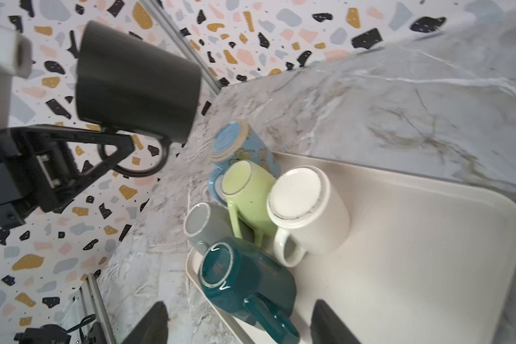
Q: Does the TCP fall short of the black mug at (136,91) after 19 cm along its heading?
A: No.
Q: Which side would I find the black mug at (136,91) on relative to my fingers, left or right?
A: Left.
Q: lateral delta fingertips to the tray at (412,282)
A: Right by 17.2 cm.
Q: Could you work out how far sideways the hand needs to shift to line up with the teal mug at (247,285)?
A: Right by 0.7 cm.
Q: 5 cm forward along the gripper axis — would that still leave it short of the tray?
A: Yes.
